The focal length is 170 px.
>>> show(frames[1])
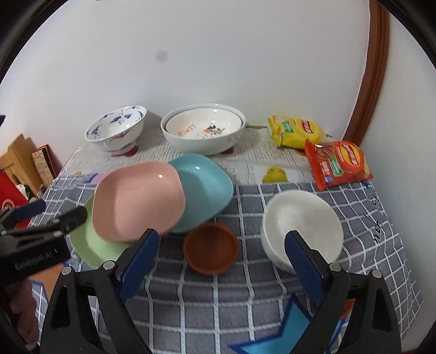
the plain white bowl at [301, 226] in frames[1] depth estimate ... 233 millimetres.
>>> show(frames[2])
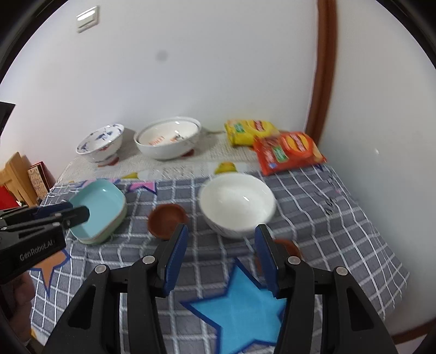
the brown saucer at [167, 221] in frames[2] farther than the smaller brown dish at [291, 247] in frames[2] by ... 56 millimetres.
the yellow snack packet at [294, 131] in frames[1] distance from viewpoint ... 380 millimetres.
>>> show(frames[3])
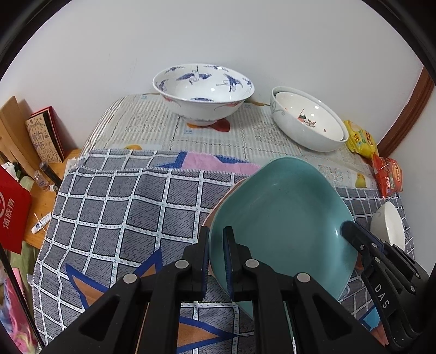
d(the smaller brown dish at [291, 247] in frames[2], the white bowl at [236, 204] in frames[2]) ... 126 millimetres.
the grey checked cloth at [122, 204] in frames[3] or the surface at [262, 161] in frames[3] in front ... The grey checked cloth at [122, 204] in frames[3].
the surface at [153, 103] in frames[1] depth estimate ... 421 millimetres.
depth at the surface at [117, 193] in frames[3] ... 194 millimetres.
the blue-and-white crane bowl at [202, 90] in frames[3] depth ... 323 millimetres.
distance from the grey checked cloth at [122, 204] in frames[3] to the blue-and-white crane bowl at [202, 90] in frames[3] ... 288 millimetres.
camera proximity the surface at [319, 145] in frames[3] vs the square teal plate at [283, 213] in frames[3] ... The square teal plate at [283, 213] in frames[3].
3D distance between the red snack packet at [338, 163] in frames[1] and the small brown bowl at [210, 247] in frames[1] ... 309 millimetres.
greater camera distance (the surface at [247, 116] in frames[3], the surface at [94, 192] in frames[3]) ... The surface at [247, 116] in frames[3].
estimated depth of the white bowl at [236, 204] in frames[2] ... 308 millimetres.
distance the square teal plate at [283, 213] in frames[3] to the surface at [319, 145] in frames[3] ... 202 millimetres.
